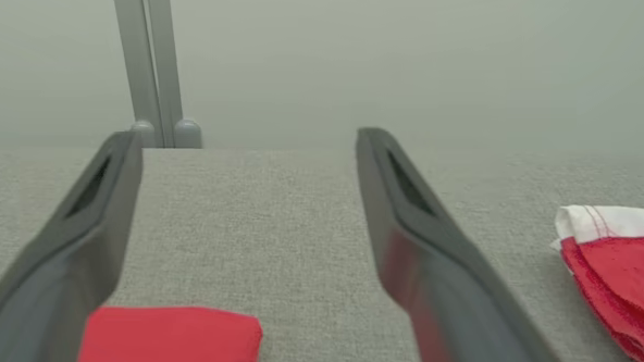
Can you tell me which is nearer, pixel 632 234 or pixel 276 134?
pixel 632 234

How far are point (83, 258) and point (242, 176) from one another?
33.4cm

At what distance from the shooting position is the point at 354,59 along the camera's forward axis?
72.8cm

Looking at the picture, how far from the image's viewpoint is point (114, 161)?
9.5 centimetres

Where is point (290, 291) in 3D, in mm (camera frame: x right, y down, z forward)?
(-18, 60, 304)

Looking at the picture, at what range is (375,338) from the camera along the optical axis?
28.2 centimetres

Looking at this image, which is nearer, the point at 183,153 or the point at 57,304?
the point at 57,304

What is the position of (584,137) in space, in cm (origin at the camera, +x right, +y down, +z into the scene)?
(35.5, -6.3, 80.5)

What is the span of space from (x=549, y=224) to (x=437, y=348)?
31.4cm

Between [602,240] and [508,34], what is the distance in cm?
48.5

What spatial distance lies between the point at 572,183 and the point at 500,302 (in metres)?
0.369

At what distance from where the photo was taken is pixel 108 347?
233 millimetres

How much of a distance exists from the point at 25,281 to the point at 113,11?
68.8cm

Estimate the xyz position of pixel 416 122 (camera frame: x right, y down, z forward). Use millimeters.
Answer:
(128, -83, 781)

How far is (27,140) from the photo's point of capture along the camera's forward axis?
2.502 feet

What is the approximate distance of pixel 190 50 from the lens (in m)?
0.708

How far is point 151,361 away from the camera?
0.228m

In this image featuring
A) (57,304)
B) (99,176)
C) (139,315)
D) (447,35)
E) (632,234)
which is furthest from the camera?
(447,35)

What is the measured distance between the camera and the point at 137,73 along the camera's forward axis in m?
0.720

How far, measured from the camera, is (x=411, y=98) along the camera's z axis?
0.761m

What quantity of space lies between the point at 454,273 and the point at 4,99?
2.690 ft

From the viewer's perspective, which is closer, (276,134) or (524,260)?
(524,260)

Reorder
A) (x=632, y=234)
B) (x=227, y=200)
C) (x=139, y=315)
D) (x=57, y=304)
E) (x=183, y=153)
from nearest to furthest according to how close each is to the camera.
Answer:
(x=57, y=304) < (x=139, y=315) < (x=632, y=234) < (x=227, y=200) < (x=183, y=153)
